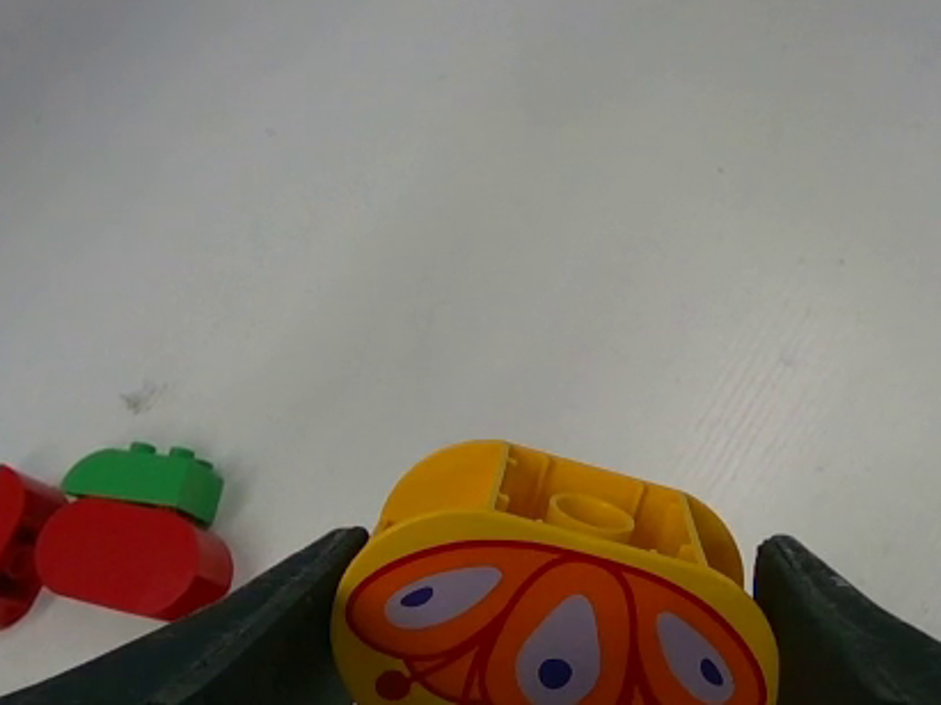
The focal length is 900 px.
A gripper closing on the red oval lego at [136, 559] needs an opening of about 1.5 inches.
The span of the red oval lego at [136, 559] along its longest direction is 2.7 inches.
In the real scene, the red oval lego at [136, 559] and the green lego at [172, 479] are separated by 1.3 inches, point to point.
